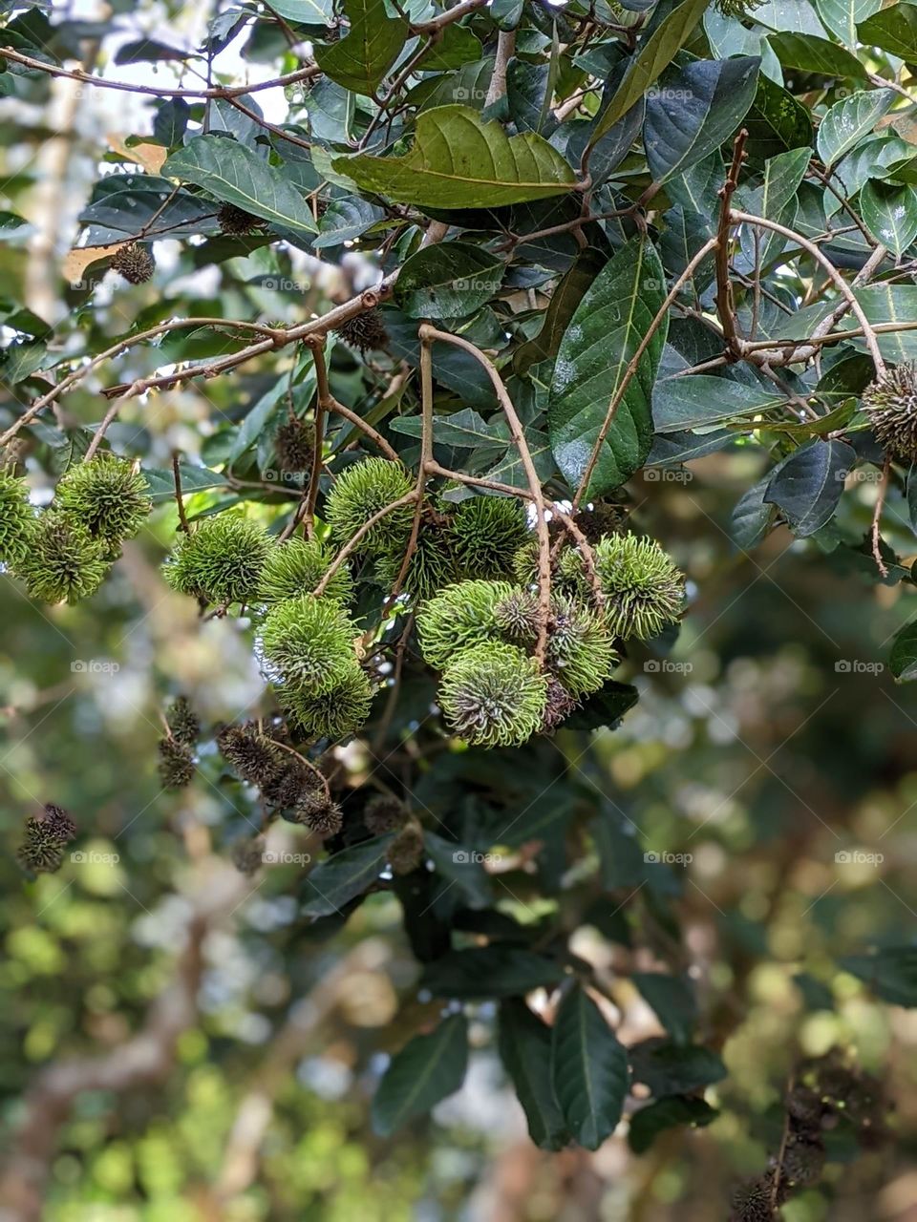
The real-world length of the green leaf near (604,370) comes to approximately 11.4 cm.
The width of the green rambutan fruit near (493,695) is 4.2 cm.
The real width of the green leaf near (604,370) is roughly 4.3 cm.
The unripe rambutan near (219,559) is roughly 4.0 cm across.
